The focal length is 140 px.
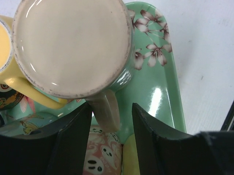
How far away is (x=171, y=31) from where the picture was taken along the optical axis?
0.213 metres

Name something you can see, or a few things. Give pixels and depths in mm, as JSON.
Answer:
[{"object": "upside-down mug", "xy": [73, 47], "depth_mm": 86}, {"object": "green flowered tray", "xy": [160, 84], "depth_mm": 216}, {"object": "pink ghost-pattern mug", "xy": [101, 153], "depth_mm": 146}]

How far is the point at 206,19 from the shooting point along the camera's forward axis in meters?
0.208

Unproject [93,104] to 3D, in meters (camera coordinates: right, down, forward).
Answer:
(-0.021, 0.014, 0.132)

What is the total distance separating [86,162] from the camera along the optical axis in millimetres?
126

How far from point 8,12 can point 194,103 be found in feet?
1.085

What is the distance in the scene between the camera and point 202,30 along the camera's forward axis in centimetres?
21.0

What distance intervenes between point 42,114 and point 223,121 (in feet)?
0.917

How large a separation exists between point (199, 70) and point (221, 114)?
0.075 metres

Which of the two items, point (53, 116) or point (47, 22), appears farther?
point (53, 116)

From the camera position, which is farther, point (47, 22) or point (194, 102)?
point (194, 102)

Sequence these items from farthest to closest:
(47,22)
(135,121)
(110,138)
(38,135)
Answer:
(110,138)
(135,121)
(47,22)
(38,135)

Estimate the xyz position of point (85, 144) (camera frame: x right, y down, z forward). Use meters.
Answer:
(-0.026, 0.047, 0.122)

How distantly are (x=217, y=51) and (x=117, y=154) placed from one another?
8.03 inches

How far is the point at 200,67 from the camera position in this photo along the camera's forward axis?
21.4 cm

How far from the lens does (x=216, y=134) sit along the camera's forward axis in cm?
3.4

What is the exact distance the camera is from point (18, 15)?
0.280 ft

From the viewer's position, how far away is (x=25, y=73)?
0.089 metres
